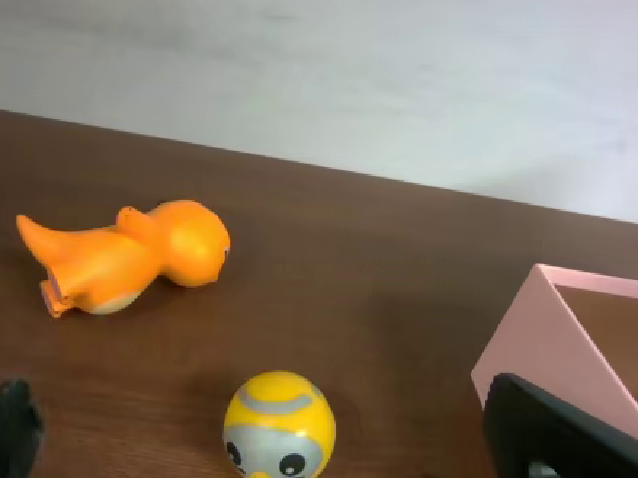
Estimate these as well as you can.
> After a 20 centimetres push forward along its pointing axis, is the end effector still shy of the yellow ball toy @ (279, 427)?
no
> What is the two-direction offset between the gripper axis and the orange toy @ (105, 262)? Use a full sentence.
The in-plane displacement from the gripper axis to the orange toy @ (105, 262) amounts to 10.5 centimetres to the left and 7.8 centimetres down.
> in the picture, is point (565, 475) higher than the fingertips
No.
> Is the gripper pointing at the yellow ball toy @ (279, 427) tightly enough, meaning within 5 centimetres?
no
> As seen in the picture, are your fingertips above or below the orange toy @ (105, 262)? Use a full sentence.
In the picture, the fingertips are below the orange toy @ (105, 262).
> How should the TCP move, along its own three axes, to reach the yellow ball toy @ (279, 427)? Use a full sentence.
In the end effector's own frame, reaching the yellow ball toy @ (279, 427) takes a move of 0.7 centimetres to the right, 11.0 centimetres down and 9.1 centimetres forward.
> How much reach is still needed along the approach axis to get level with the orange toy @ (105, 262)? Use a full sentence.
Along the tool axis, the orange toy @ (105, 262) sits beyond the tool tip by 19.6 centimetres.
